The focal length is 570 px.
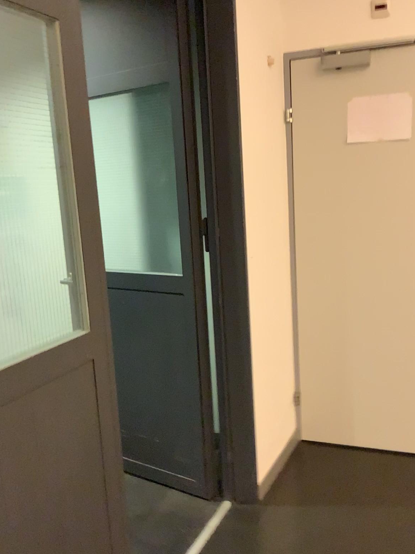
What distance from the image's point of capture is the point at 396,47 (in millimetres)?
2633

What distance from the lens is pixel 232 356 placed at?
2.48 m

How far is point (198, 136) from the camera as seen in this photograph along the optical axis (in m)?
2.36

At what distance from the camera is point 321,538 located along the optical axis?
7.39ft

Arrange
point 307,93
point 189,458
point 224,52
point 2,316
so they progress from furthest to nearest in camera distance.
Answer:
point 307,93 → point 189,458 → point 224,52 → point 2,316

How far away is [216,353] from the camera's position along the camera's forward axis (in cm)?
249

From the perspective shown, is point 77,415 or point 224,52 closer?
point 77,415

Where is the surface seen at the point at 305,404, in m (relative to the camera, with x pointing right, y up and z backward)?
(0.54, -0.70, -3.11)

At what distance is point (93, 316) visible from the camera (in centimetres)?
162

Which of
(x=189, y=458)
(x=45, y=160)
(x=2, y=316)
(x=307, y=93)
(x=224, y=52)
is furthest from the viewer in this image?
(x=307, y=93)

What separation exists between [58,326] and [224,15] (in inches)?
57.7

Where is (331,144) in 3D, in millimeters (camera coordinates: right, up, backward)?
(617, 656, -2831)

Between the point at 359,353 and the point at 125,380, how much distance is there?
1202 millimetres

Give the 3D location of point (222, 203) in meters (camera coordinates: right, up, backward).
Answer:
(0.06, 0.30, -2.38)

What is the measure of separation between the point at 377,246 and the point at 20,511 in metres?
2.07

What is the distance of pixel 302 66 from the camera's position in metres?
2.82

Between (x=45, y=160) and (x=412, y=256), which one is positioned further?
(x=412, y=256)

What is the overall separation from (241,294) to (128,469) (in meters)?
1.09

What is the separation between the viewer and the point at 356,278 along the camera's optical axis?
2.90 meters

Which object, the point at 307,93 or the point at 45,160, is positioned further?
the point at 307,93

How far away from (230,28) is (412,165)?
107 centimetres

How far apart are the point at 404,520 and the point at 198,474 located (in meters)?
0.92

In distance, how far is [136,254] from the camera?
267 centimetres
